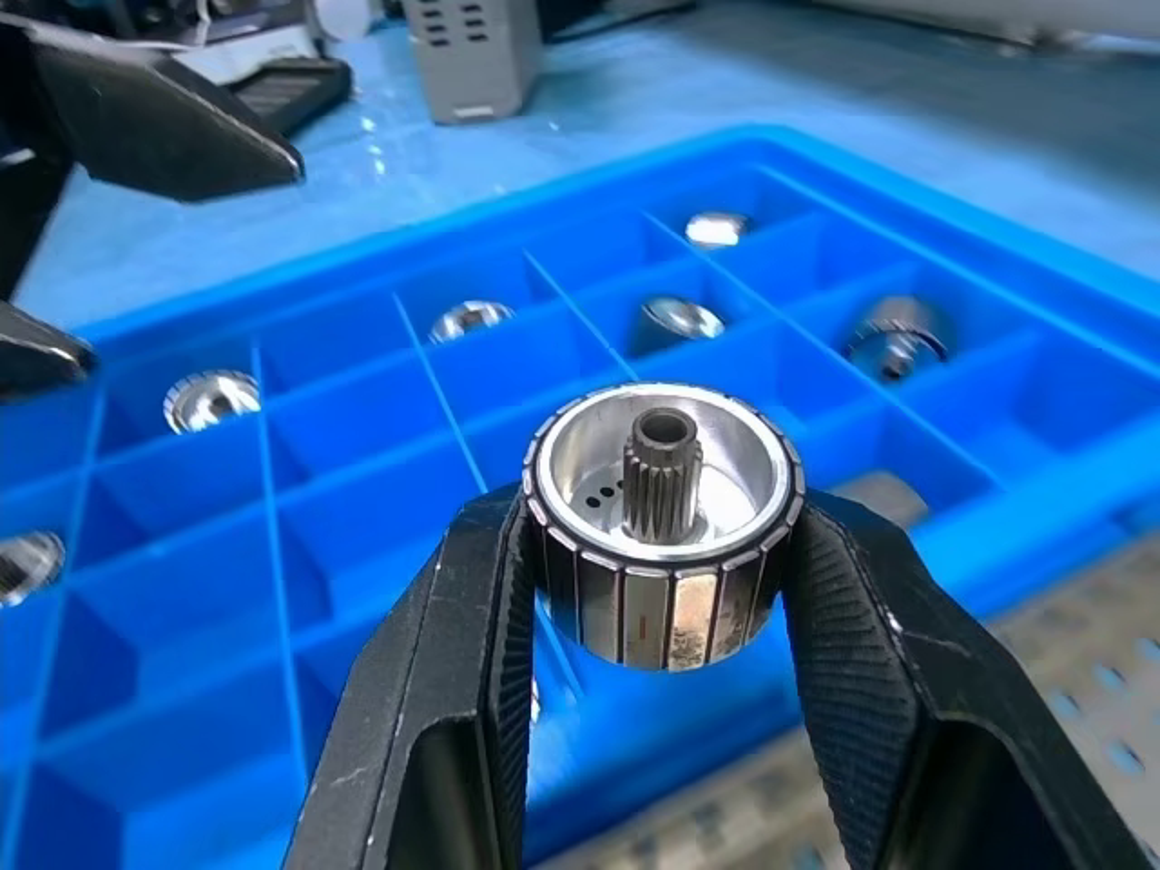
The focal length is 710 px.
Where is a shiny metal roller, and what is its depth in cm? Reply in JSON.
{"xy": [666, 490], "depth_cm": 8.3}
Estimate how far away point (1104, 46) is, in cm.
47.2
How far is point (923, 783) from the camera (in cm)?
6.2
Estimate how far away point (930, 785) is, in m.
0.062
